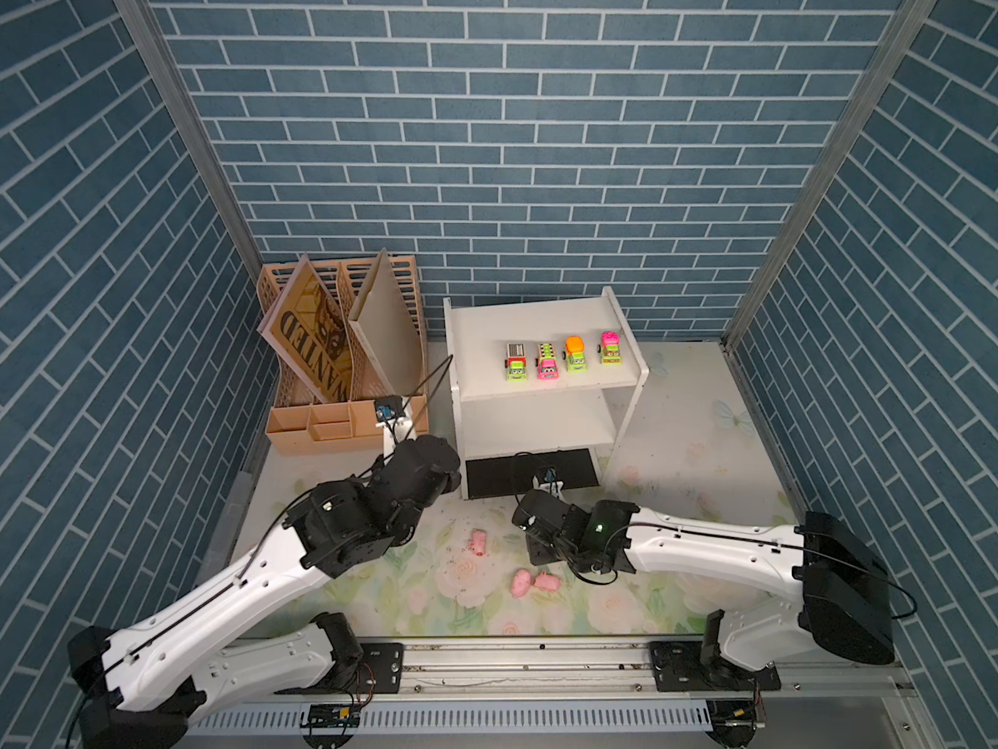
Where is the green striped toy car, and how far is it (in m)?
(548, 369), 0.684 m
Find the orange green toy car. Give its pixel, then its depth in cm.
(573, 354), 69.7 cm
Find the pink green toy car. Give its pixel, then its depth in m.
(609, 346), 0.707 m
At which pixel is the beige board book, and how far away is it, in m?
(381, 316), 0.978 m
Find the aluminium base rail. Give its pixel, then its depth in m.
(384, 670), 0.746 m
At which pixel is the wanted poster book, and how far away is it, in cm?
(306, 322), 94.5 cm
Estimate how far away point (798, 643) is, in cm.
52.7
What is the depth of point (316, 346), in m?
0.970
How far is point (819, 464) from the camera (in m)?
0.949
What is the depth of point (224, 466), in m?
0.977
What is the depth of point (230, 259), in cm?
99.6
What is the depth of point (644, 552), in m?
0.533
